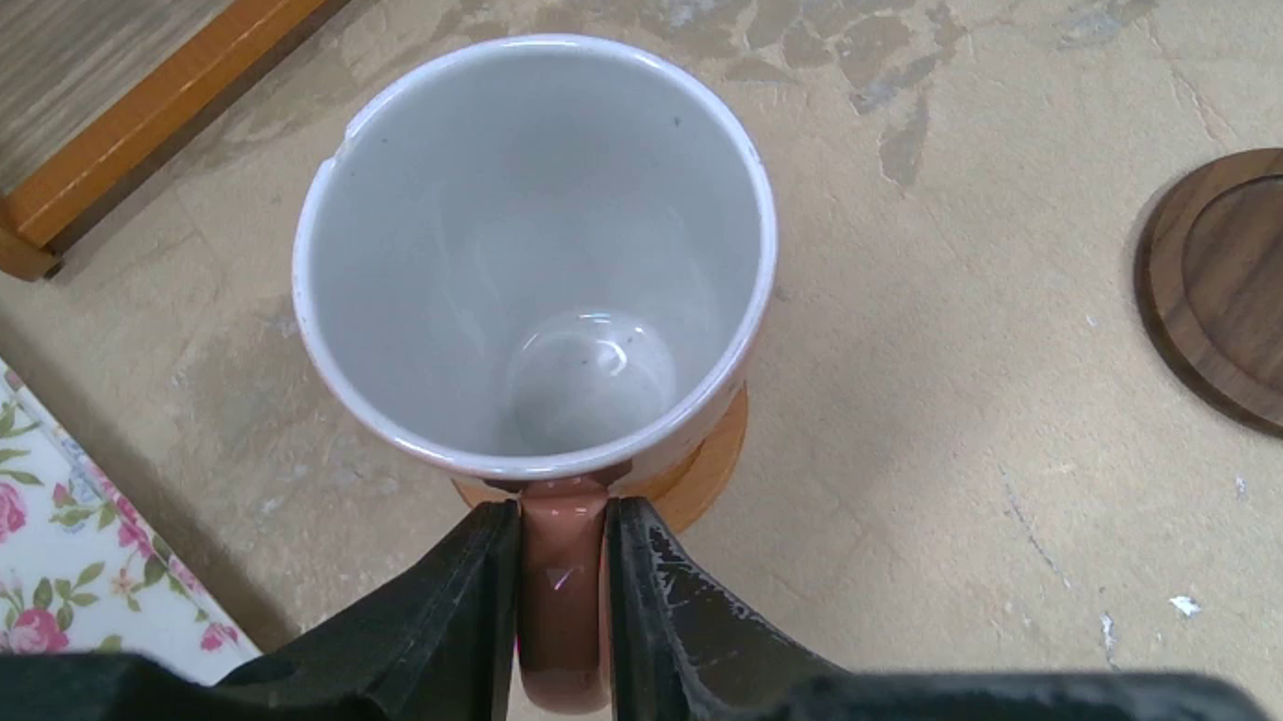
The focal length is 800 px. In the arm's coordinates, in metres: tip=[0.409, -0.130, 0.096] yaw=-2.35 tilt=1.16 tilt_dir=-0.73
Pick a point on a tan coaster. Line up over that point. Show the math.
Tan coaster: pixel (685, 488)
Going straight down, the gripper lands at: (565, 518)
Gap right in the image ≈ 0.021 m
Gap up in the image ≈ 0.020 m
Image right, in the arm's axes = (cos(yaw), sin(yaw)) = (cos(-2.35), sin(-2.35)) = (-0.703, -0.711)
Image up, in the arm's axes = (-sin(yaw), cos(yaw)) = (0.711, -0.703)
Move = gap right × image right + gap up × image up = 0.021 × (-0.703, -0.711) + 0.020 × (0.711, -0.703) = (-0.001, -0.029) m
New position = tip + move = (0.409, -0.130) + (-0.001, -0.029) = (0.408, -0.159) m
Distance to move = √((-0.001)² + (-0.029)²) = 0.029 m
Already lined up (within 0.02 m)? 0.029 ≥ 0.02, so no
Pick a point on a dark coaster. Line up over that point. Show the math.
Dark coaster: pixel (1257, 256)
Going straight down, the gripper lands at: (565, 518)
Gap right in the image ≈ 0.186 m
Gap up in the image ≈ 0.084 m
Image right, in the arm's axes = (cos(yaw), sin(yaw)) = (cos(-2.35), sin(-2.35)) = (-0.703, -0.711)
Image up, in the arm's axes = (-sin(yaw), cos(yaw)) = (0.711, -0.703)
Move = gap right × image right + gap up × image up = 0.186 × (-0.703, -0.711) + 0.084 × (0.711, -0.703) = (-0.071, -0.191) m
New position = tip + move = (0.409, -0.130) + (-0.071, -0.191) = (0.338, -0.321) m
Distance to move = √((-0.071)² + (-0.191)²) = 0.204 m
Already lined up (within 0.02 m)? 0.204 ≥ 0.02, so no
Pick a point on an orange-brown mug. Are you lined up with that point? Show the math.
Orange-brown mug: pixel (533, 282)
Going straight down, the gripper lands at: (565, 518)
Gap right in the image ≈ -0.014 m
Gap up in the image ≈ 0.063 m
Image right, in the arm's axes = (cos(yaw), sin(yaw)) = (cos(-2.35), sin(-2.35)) = (-0.703, -0.711)
Image up, in the arm's axes = (-sin(yaw), cos(yaw)) = (0.711, -0.703)
Move = gap right × image right + gap up × image up = -0.014 × (-0.703, -0.711) + 0.063 × (0.711, -0.703) = (0.055, -0.034) m
New position = tip + move = (0.409, -0.130) + (0.055, -0.034) = (0.464, -0.164) m
Distance to move = √(0.055² + (-0.034)²) = 0.065 m
Lined up (within 0.02 m)? 0.065 ≥ 0.02, so no
